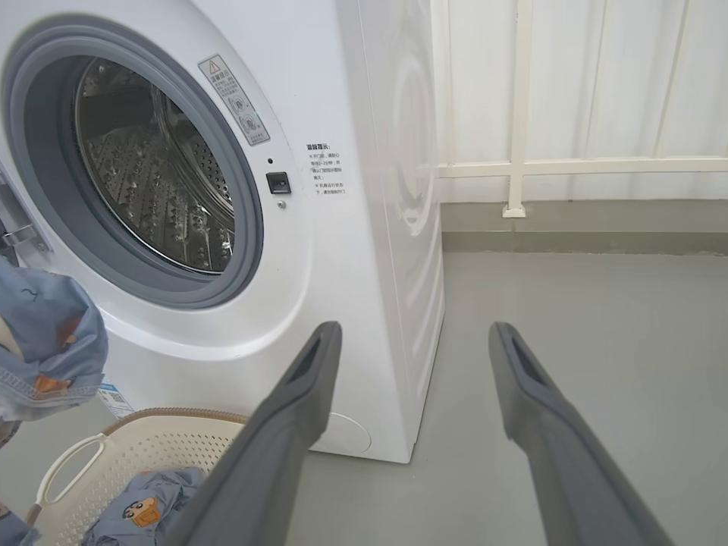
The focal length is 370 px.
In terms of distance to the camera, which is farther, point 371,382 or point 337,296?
point 371,382

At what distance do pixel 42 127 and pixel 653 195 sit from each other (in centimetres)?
141.1

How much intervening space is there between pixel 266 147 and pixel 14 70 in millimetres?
274

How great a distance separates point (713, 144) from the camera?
89.1 cm

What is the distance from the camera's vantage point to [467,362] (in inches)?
28.85

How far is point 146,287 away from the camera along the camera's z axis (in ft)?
1.717

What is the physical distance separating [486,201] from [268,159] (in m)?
0.962

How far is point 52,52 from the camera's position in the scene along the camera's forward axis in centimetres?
36.7

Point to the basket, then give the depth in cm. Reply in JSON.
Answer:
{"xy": [145, 448], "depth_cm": 59.5}

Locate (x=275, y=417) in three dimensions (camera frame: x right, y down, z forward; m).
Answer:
(-0.017, 0.028, 0.073)

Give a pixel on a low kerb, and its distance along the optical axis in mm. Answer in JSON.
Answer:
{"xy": [638, 227], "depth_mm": 957}

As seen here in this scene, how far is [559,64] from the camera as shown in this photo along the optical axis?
3.025ft

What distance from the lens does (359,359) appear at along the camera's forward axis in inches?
17.69

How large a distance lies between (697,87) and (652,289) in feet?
1.762

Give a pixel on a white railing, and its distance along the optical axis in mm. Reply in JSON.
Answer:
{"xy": [638, 164], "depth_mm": 937}

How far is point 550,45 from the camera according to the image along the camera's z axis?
0.908 metres

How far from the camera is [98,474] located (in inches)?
21.34

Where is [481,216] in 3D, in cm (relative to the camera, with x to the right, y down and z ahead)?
(36.2, -17.5, 114.3)

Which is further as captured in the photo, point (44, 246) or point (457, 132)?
point (457, 132)

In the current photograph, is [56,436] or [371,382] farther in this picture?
[56,436]
